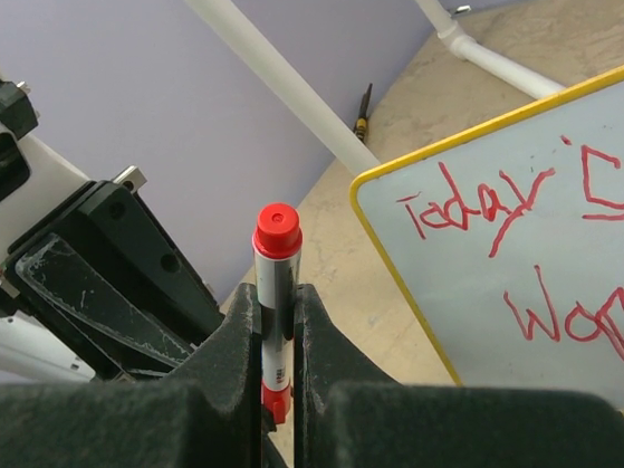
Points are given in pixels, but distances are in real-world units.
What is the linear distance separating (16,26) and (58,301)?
0.62 meters

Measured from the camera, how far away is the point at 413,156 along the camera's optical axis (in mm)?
295

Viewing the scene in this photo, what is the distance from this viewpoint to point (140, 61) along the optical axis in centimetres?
71.3

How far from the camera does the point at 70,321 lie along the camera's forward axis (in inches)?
8.02

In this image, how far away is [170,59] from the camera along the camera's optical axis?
28.84 inches

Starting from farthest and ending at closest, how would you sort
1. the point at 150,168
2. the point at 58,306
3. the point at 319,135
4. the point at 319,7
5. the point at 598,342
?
the point at 319,7 → the point at 150,168 → the point at 319,135 → the point at 598,342 → the point at 58,306

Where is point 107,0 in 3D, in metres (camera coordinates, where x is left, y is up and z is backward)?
(0.292, 0.333, -0.678)

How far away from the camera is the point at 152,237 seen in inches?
8.38

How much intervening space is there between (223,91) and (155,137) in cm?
13.3

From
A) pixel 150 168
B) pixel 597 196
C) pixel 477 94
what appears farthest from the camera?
pixel 150 168

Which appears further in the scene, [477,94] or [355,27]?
[355,27]

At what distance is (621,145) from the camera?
0.23m

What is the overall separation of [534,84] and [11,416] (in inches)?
24.75

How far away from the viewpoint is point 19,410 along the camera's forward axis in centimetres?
3.2

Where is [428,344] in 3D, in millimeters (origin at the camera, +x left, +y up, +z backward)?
(-112, -108, -477)

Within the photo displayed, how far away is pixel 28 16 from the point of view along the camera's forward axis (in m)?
0.64

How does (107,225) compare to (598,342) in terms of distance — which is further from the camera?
(598,342)

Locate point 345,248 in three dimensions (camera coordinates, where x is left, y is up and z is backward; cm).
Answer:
(-4.5, -2.0, -67.7)

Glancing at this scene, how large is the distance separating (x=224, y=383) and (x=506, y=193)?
23.7 centimetres

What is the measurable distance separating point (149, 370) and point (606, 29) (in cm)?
62.4

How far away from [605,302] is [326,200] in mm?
545

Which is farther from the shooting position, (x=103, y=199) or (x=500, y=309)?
(x=500, y=309)

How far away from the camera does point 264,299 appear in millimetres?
119
